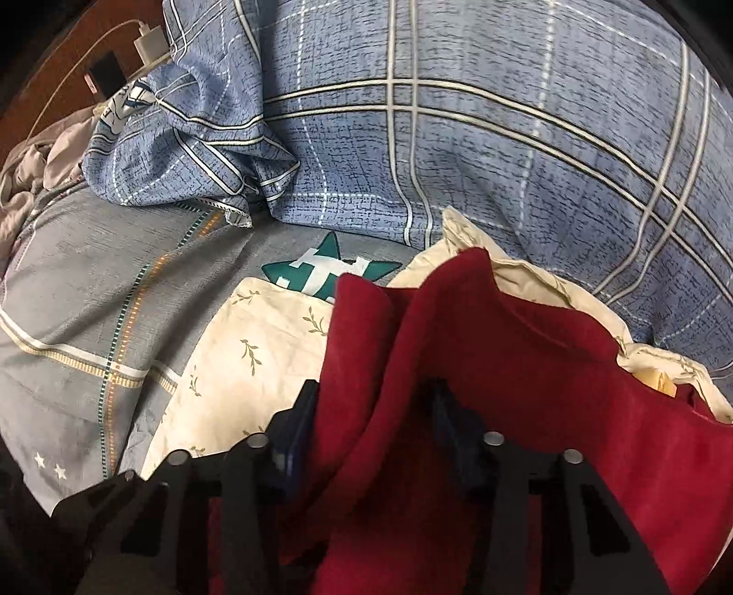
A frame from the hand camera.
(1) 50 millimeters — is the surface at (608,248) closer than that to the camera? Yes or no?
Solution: No.
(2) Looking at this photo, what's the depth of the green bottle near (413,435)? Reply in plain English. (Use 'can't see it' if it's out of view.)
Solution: can't see it
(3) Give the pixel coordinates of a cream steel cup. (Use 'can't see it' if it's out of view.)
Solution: can't see it
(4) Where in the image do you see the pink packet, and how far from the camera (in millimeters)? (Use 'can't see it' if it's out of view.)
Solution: can't see it
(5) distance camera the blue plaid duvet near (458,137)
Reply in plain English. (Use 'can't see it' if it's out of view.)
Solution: I'd say 114 millimeters.
